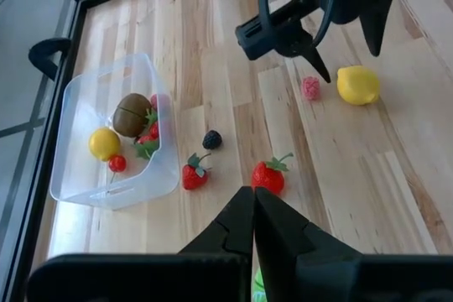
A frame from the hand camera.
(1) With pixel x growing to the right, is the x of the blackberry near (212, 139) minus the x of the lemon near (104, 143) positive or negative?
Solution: Positive
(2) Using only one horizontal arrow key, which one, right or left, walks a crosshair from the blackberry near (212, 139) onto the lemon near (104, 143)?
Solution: Left
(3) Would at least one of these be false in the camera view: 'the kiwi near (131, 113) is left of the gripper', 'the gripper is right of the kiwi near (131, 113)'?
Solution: No
